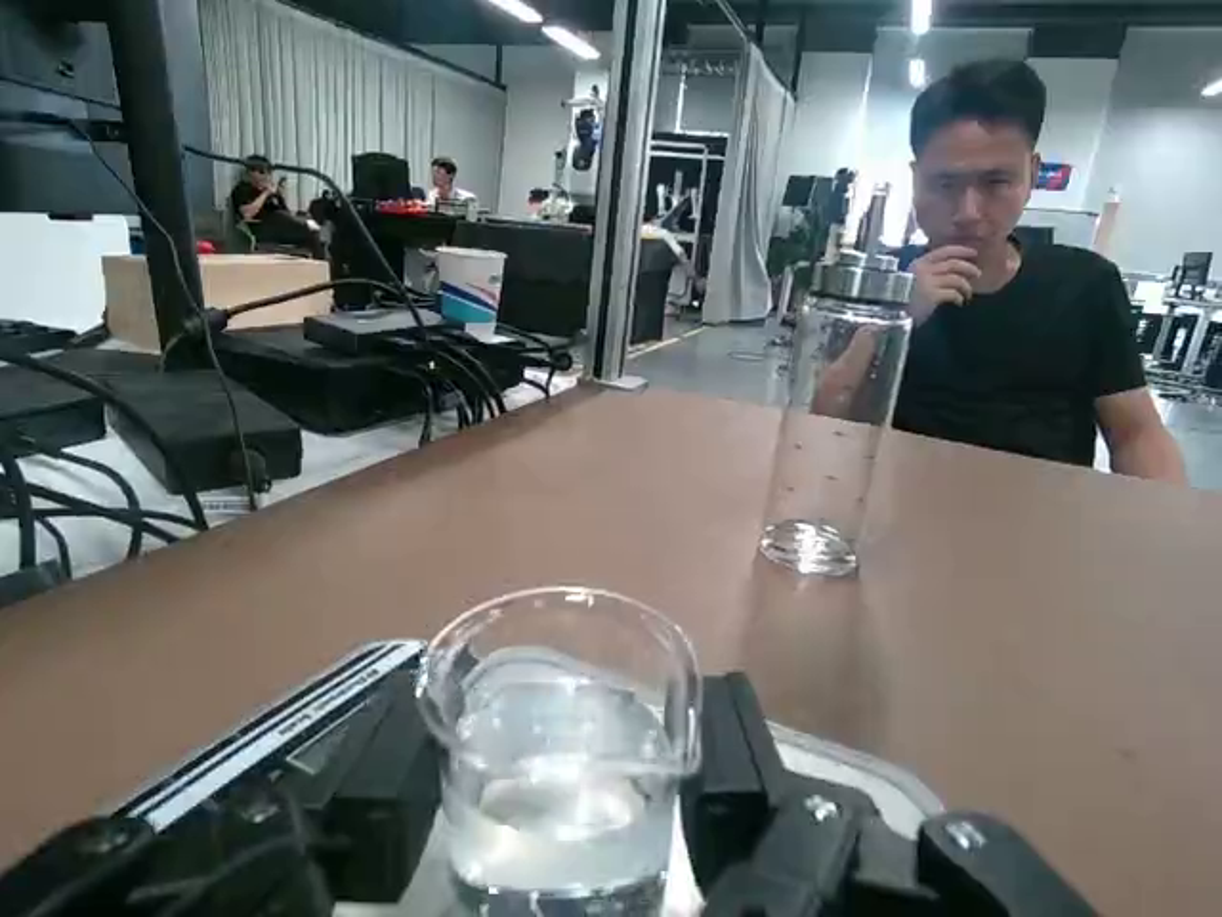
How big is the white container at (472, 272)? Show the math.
Physical size: about 7.0 cm
Opposite edges: (463, 321), (471, 249)
Size in the image = sqrt((471 - 463)^2 + (321 - 249)^2) = 72 px
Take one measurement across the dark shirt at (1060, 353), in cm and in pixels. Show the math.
Physical size: about 34.1 cm
Opposite edges: (922, 326), (1143, 370)
Size in the image = sqrt((1143 - 922)^2 + (370 - 326)^2) = 225 px
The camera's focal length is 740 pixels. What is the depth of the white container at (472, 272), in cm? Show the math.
Depth = focal length * physical size / size in the image = 740 * 7.0 / 72 = 71.9 cm
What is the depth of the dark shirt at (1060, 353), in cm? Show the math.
Depth = focal length * physical size / size in the image = 740 * 34.1 / 225 = 112.2 cm
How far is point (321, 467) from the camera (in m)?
0.53
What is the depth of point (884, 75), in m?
5.67
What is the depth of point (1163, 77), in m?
5.51
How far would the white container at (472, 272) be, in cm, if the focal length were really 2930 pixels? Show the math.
Depth = focal length * physical size / size in the image = 2930 * 7.0 / 72 = 284.9 cm
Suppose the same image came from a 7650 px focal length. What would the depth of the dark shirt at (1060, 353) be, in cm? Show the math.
Depth = focal length * physical size / size in the image = 7650 * 34.1 / 225 = 1159.4 cm
